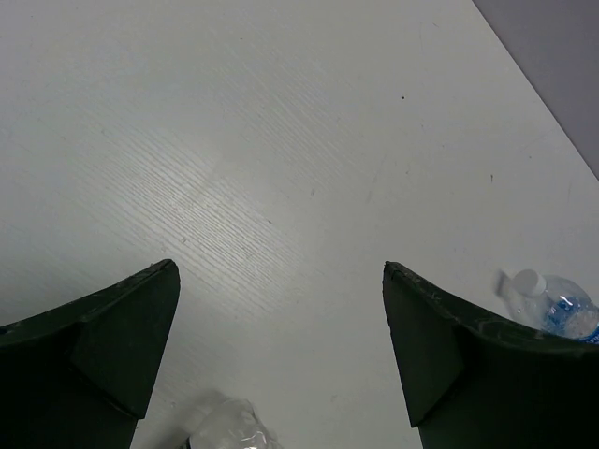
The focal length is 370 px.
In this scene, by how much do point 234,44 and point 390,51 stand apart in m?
0.179

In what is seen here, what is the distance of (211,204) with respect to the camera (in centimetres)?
29.8

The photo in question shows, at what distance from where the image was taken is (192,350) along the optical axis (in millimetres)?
283

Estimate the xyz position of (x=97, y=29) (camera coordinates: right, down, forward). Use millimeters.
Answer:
(-145, -148, 270)

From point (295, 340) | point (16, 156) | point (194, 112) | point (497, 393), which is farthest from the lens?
point (295, 340)

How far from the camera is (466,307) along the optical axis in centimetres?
9.5

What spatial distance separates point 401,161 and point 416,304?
311 mm

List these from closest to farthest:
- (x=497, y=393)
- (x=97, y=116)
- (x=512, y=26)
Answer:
(x=497, y=393) < (x=97, y=116) < (x=512, y=26)

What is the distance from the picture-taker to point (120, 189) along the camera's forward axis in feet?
0.883

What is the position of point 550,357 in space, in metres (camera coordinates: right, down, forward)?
(0.037, 0.019, 0.052)

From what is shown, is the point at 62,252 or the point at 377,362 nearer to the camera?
the point at 62,252

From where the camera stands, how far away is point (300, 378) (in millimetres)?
322

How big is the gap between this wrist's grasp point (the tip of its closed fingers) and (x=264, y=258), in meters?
0.167

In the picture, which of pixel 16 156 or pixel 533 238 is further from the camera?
pixel 533 238

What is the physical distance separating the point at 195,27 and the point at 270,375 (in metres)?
0.298

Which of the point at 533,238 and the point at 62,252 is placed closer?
the point at 62,252

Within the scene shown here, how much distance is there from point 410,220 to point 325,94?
0.158 metres

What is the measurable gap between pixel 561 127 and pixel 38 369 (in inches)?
26.11

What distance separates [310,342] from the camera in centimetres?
32.9

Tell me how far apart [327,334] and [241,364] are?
0.083 m

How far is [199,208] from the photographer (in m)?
0.294

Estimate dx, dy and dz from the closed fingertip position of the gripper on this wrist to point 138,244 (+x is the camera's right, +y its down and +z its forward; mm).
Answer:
(-109, -4, 122)

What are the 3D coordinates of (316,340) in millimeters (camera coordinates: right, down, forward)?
(22, 102, 332)

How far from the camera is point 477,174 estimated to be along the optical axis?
44.5cm

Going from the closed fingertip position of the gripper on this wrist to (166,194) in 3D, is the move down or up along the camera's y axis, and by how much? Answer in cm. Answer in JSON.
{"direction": "up", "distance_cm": 4.3}

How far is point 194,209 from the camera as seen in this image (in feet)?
0.958

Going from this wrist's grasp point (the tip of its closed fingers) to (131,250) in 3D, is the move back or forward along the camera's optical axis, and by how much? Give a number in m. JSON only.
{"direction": "forward", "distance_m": 0.120}
